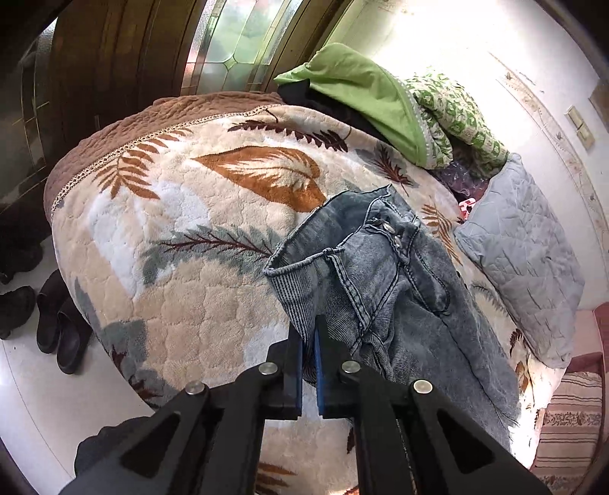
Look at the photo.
Question: From where this photo was taken, how far away is the surface at x=290, y=164? Answer in m. Just the number.
Answer: 0.270

Question: What distance separates the surface at x=289, y=64 from the camera? Answer in m. Just the number.
Answer: 0.693

Question: Can you tell how far the surface at x=396, y=388 is from the camera? Answer in m. Just the number.
Answer: 0.067

Question: The surface at x=144, y=388 — depth? Answer in m. Just the number.
Answer: 0.125

Question: For this image, determine the depth of the surface at x=349, y=118. Answer in m. Just the number.
Answer: 0.395

Question: Would you say the surface at x=492, y=187 lies more than 0.2 metres from where the camera is?
Answer: Yes.

